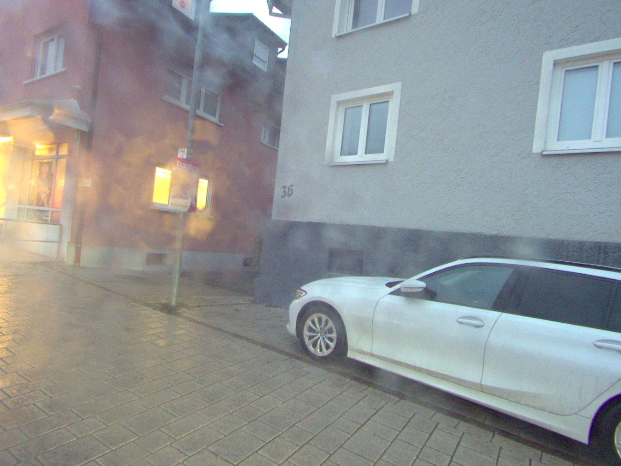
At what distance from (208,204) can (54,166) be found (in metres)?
4.90

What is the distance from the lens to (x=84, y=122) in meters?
9.28

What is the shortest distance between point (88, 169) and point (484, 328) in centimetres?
972

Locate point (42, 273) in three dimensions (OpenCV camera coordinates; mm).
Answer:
(-5543, 804, 7610)

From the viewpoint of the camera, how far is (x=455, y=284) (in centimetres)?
366

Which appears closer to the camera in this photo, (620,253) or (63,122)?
(620,253)

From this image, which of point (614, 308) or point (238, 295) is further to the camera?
point (238, 295)

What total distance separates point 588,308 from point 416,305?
1.32m

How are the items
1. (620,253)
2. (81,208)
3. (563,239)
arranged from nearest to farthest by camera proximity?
1. (620,253)
2. (563,239)
3. (81,208)

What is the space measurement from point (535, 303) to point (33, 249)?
11.7 meters

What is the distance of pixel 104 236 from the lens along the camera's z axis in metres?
10.0

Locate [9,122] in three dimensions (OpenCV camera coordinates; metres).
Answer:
(-7.71, -2.72, 9.50)

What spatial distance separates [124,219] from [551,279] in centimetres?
1022

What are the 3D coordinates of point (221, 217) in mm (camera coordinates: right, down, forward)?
(-3226, -526, 13750)

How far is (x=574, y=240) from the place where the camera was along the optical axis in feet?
16.1

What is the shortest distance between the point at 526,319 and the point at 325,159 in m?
4.79

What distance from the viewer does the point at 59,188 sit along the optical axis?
9472 mm

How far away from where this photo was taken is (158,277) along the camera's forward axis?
11.4 meters

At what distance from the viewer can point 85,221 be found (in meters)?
9.61

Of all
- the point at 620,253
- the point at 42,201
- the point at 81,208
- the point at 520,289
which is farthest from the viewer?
the point at 42,201

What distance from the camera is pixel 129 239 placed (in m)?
10.7

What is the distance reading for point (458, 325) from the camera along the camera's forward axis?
3.46 m

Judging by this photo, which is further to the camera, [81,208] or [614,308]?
[81,208]
